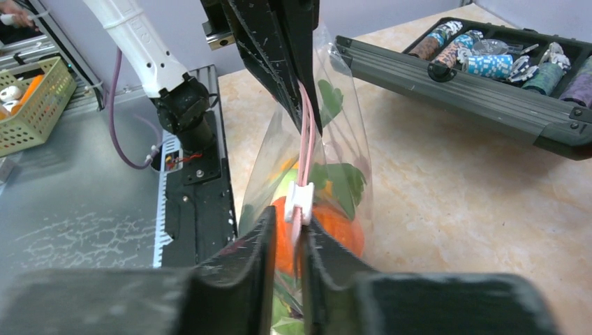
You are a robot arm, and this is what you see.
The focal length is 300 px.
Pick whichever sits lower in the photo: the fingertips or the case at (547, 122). the fingertips
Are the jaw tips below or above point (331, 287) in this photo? above
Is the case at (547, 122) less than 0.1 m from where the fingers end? no
